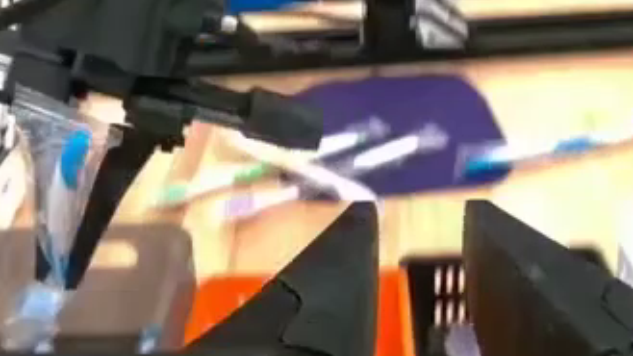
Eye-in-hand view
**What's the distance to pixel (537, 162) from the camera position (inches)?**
Roughly 19.4 in.

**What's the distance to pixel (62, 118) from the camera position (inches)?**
Roughly 9.8 in.

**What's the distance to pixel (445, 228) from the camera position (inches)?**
Roughly 17.7 in.

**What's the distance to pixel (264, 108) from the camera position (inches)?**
Roughly 10.2 in.

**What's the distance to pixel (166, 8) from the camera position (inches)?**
Roughly 8.6 in.

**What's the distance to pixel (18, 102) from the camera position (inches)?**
Roughly 9.6 in.

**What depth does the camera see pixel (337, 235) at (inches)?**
Roughly 3.5 in.

